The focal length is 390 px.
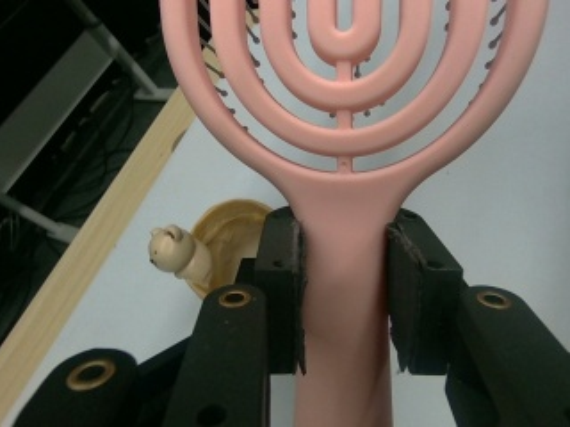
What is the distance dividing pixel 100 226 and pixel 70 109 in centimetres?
141.7

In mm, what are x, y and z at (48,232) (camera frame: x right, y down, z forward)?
(-943, 75, 1596)

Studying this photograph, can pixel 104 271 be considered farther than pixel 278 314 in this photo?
Yes

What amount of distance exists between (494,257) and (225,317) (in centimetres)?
22.8

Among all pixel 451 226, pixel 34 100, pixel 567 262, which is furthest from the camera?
pixel 34 100

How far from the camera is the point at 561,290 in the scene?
21.7 cm

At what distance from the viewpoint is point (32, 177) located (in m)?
1.75

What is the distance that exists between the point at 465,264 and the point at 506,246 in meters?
0.03

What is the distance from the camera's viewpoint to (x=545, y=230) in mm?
237

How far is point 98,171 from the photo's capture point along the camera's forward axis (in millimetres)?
1770

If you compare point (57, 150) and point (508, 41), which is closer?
point (508, 41)

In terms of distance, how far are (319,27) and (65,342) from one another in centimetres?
37.3

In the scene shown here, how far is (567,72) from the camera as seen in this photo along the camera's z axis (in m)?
0.29

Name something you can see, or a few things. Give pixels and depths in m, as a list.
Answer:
- brush [348,134]: 0.081 m

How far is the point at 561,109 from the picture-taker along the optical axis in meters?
0.27

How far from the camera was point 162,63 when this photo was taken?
203.8cm

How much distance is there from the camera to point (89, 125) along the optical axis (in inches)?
78.82

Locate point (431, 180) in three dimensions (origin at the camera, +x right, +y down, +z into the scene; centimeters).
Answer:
(11.2, -2.5, 28.8)
